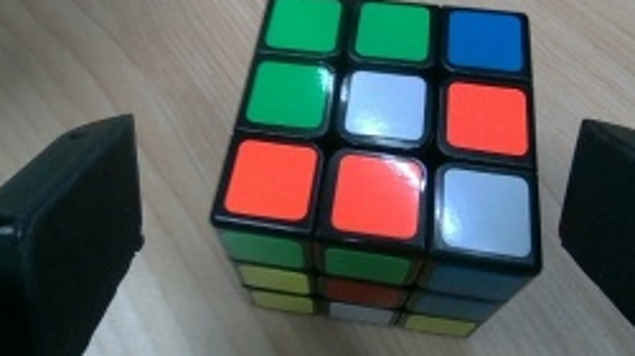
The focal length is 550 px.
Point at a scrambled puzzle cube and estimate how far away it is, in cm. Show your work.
Position in the image: (377, 212)
Opposite edges: (230, 150), (534, 178)
Size in pixels = sqrt((534 - 230)**2 + (178 - 150)**2) = 305 px
True size ~ 5.3 cm
Distance from the camera = focal length * true size / size in pixels = 550 * 5.3 / 305 = 9.6 cm
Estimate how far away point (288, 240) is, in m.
0.094
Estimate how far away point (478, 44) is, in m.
0.110
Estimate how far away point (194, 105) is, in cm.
17.5
